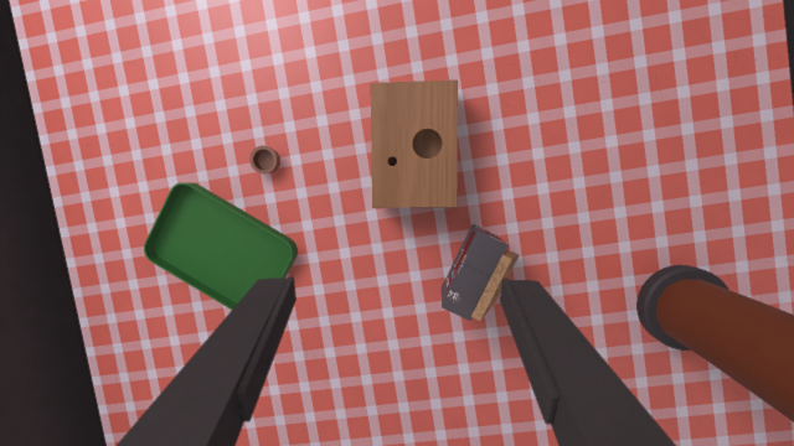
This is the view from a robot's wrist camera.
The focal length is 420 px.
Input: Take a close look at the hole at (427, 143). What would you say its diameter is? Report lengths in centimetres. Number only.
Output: 3.0
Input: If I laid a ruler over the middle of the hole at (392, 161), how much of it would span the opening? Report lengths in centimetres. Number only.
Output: 1.0
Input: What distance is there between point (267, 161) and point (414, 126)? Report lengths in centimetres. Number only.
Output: 18.4
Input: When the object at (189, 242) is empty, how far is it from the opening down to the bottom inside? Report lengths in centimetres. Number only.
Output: 1.6
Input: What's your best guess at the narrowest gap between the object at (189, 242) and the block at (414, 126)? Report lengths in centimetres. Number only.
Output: 11.0
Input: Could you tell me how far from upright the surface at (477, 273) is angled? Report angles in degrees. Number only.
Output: 90
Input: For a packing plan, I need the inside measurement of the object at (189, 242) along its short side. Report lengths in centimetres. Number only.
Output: 10.2
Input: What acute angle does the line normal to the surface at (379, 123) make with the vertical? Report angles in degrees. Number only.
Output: 0
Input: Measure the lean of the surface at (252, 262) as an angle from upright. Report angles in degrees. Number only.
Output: 90
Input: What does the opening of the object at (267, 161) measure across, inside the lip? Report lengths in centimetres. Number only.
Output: 2.4
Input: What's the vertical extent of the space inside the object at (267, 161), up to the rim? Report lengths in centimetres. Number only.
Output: 1.1
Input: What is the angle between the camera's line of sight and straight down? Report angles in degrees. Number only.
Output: 7
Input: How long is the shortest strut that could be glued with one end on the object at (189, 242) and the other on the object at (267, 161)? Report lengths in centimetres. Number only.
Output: 5.2
